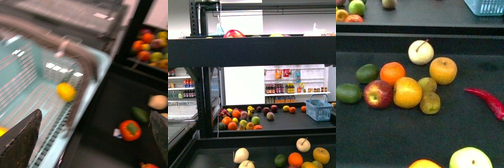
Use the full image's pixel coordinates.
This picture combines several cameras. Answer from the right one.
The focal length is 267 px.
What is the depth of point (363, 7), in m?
1.357
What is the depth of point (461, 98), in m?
0.774
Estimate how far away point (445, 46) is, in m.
1.002
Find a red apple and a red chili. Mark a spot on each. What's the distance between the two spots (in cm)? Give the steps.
Red apple: pixel (378, 94), depth ~ 70.9 cm
Red chili: pixel (489, 102), depth ~ 74.5 cm
Offset across the image ~ 31.1 cm
Depth offset = 74.5 - 70.9 = 3.6 cm
Distance = sqrt(offset across the image**2 + depth offset**2) = sqrt(31.1**2 + 3.6**2) = 31.3 cm
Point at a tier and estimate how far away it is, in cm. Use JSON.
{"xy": [371, 154], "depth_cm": 60.8}
